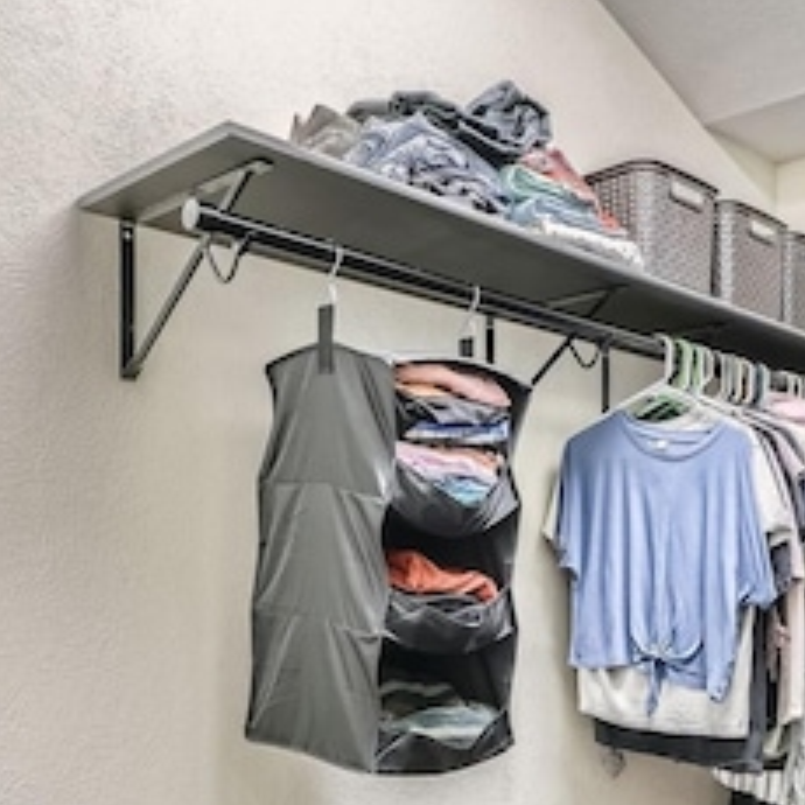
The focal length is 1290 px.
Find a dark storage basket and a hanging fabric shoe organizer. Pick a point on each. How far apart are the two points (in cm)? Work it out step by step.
Dark storage basket: pixel (663, 218), depth: about 267.9 cm
Hanging fabric shoe organizer: pixel (386, 561), depth: about 212.7 cm
Gap across the image: about 88.2 cm
Depth gap = 267.9 - 212.7 = 55.2 cm
Total distance = sqrt(gap across the image^2 + depth gap^2) = sqrt(88.2^2 + 55.2^2) = 104.0 cm
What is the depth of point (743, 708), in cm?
260.7
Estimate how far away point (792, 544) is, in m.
2.618
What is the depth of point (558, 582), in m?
2.904
